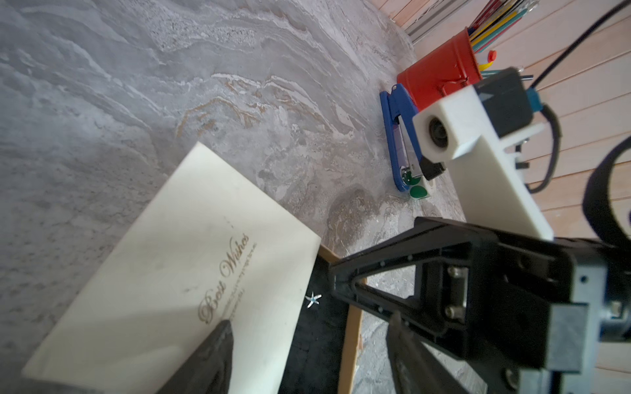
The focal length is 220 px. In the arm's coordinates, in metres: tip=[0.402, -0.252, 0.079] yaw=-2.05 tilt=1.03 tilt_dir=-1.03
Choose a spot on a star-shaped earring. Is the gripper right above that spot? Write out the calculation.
Star-shaped earring: at (313, 300)
Where the gripper would land: (275, 320)
Error right in the picture ≈ 0.037 m
Error up in the picture ≈ 0.007 m
Picture right, in the arm's axes = (cos(yaw), sin(yaw)) = (cos(-2.05), sin(-2.05)) = (-0.461, -0.887)
Picture up, in the arm's axes = (-sin(yaw), cos(yaw)) = (0.887, -0.461)
Move = error right × picture right + error up × picture up = 0.037 × (-0.461, -0.887) + 0.007 × (0.887, -0.461) = (-0.011, -0.036) m
New position = tip + move = (0.402, -0.252) + (-0.011, -0.036) = (0.391, -0.288) m
Distance to move = √((-0.011)² + (-0.036)²) = 0.038 m
Lined up (within 0.02 m)? 0.038 ≥ 0.02, so no
